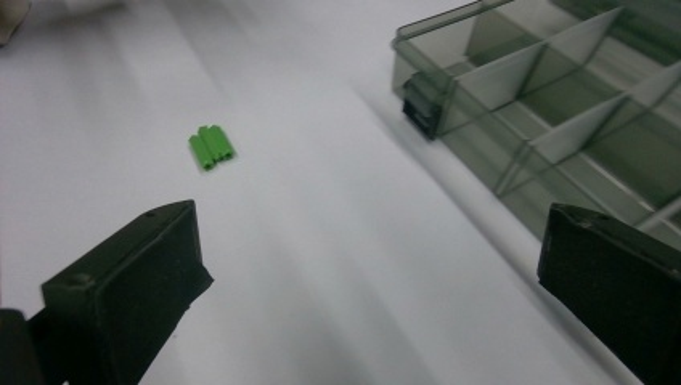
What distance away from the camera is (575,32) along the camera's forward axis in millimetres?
195

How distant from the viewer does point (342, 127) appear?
0.208 m

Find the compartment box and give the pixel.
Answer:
(561, 113)

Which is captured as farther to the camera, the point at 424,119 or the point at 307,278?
the point at 424,119

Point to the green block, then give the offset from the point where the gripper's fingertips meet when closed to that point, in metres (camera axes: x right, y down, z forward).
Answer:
(212,146), offset (-0.079, -0.031, 0.080)

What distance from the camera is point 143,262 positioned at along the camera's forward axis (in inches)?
2.59

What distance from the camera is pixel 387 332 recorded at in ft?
0.474

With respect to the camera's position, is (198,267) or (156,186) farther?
(156,186)

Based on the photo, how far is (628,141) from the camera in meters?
0.169

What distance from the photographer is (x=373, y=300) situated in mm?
152

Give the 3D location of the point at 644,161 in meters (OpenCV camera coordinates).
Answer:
(0.147, -0.015, 0.167)

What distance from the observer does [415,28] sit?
0.195 metres

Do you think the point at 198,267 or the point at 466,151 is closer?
the point at 198,267

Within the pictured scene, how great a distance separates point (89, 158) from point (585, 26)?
0.955 feet

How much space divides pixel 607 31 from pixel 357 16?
168mm

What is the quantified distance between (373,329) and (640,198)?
0.153 meters

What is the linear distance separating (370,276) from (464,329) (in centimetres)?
4.5

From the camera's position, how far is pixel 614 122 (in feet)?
0.562

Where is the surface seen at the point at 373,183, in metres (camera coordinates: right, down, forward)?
(0.018, -0.004, 0.186)
